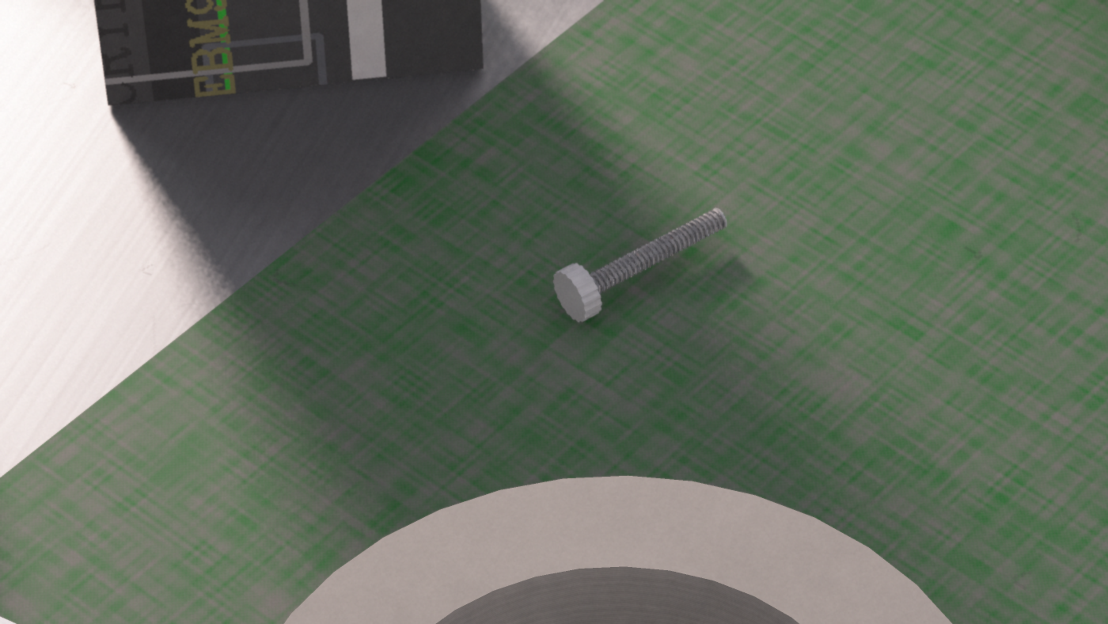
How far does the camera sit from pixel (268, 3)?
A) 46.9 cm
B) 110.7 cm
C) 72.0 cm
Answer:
C)
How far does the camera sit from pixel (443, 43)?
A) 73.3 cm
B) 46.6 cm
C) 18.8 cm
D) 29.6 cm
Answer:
A)
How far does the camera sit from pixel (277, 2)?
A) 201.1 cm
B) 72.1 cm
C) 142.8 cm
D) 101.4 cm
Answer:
B)
